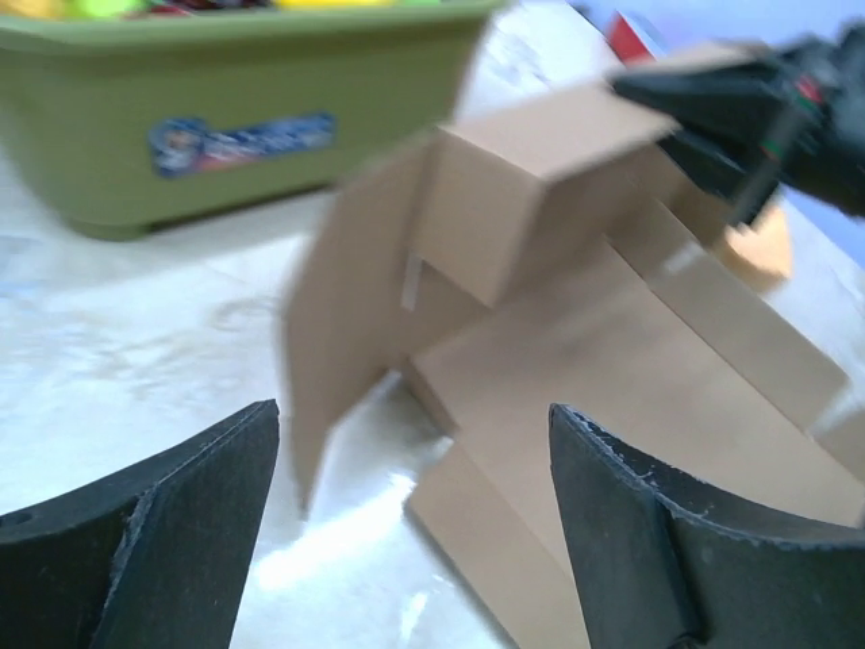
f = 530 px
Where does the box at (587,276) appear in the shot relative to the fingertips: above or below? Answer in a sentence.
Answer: The box at (587,276) appears above the fingertips in the shot.
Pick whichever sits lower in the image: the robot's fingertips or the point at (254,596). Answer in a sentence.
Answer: The point at (254,596) is lower in the image.
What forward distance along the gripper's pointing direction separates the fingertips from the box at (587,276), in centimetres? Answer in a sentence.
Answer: The approach depth from the fingertips to the box at (587,276) is about 26.8 centimetres.
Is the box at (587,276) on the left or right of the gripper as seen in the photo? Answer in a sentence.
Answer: Relative to my fingers, the box at (587,276) is on my right.
